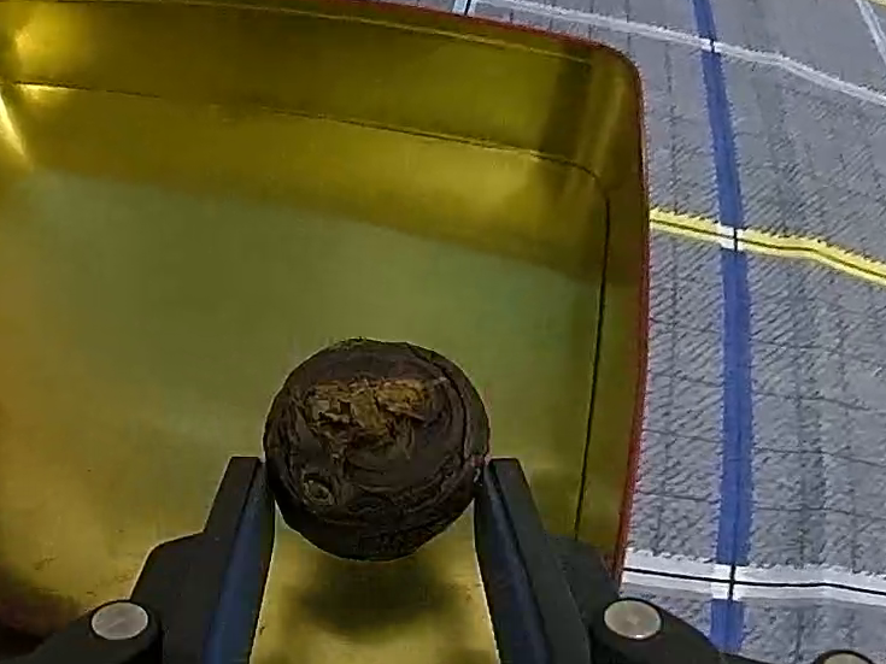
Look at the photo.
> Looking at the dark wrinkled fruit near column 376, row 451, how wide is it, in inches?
The dark wrinkled fruit near column 376, row 451: about 1.4 inches.
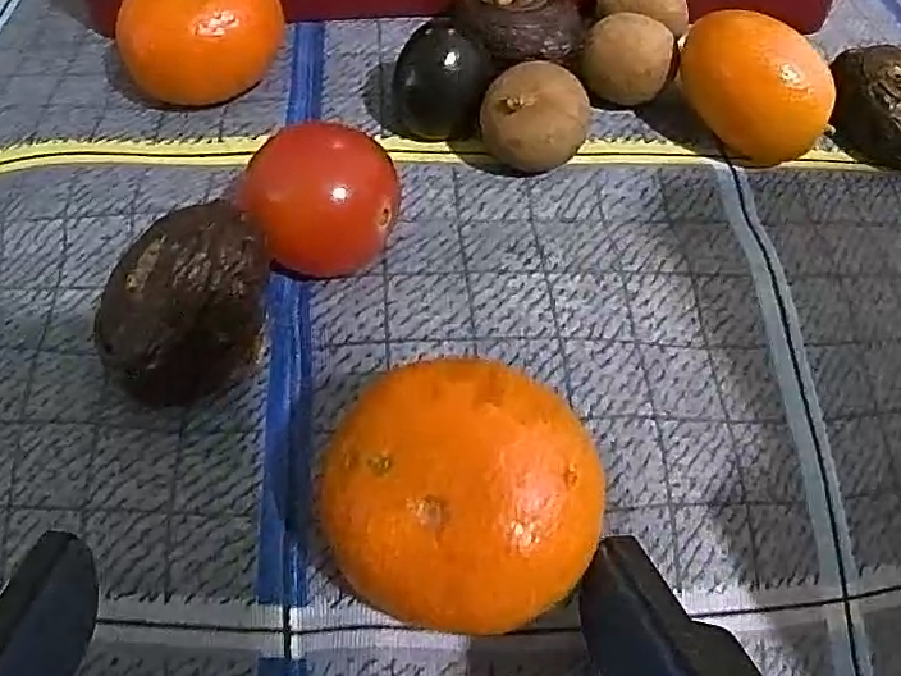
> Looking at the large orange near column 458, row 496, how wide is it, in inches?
The large orange near column 458, row 496: about 1.6 inches.
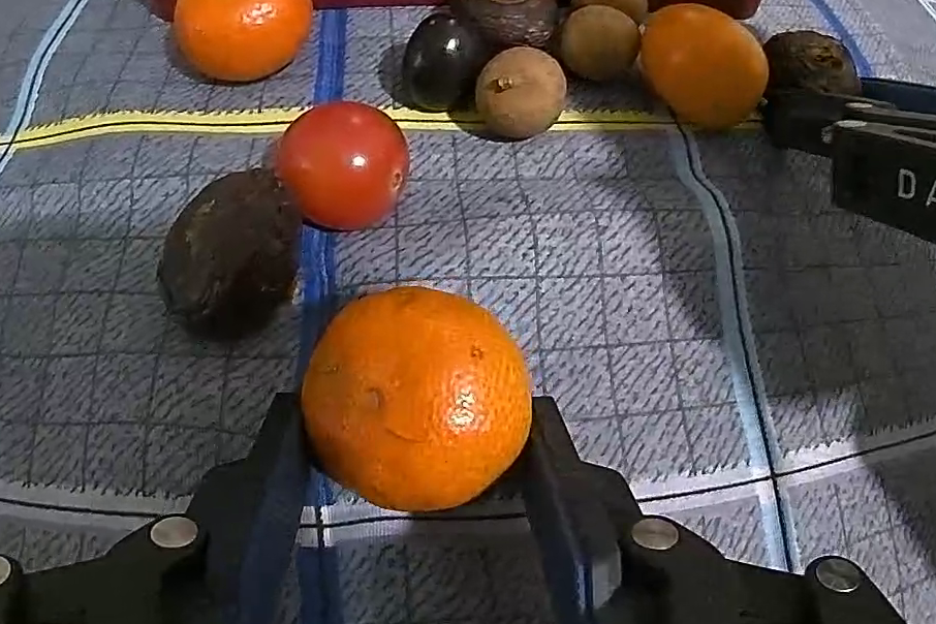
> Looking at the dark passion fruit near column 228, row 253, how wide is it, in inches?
The dark passion fruit near column 228, row 253: about 1.4 inches.
